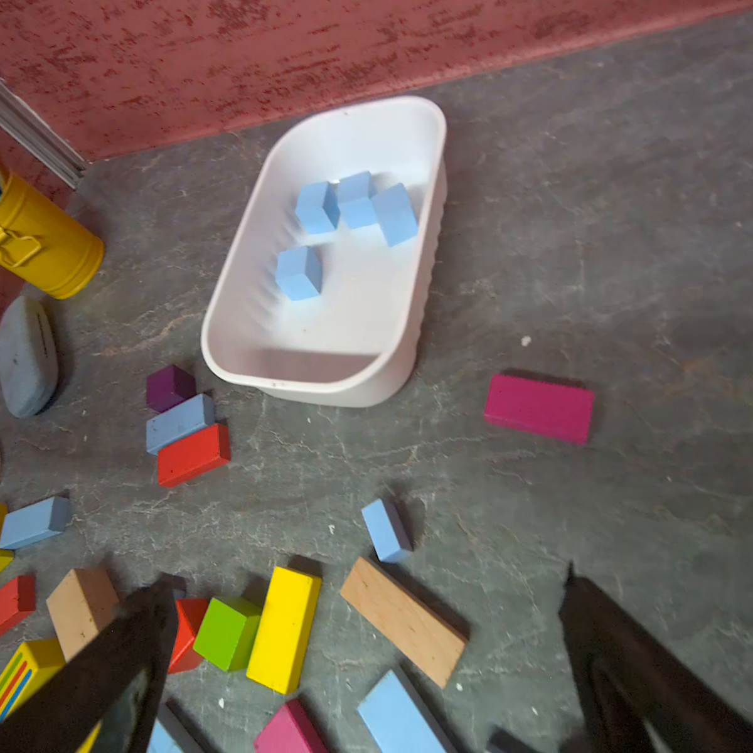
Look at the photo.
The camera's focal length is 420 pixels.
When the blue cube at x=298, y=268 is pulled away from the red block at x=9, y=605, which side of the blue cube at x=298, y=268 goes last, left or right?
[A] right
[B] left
B
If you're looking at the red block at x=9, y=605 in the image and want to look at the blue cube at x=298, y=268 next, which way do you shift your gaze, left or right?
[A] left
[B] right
B
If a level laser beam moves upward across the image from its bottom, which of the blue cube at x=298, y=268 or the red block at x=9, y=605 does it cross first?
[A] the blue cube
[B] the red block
B
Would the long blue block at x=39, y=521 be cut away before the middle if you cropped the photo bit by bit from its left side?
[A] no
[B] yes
B
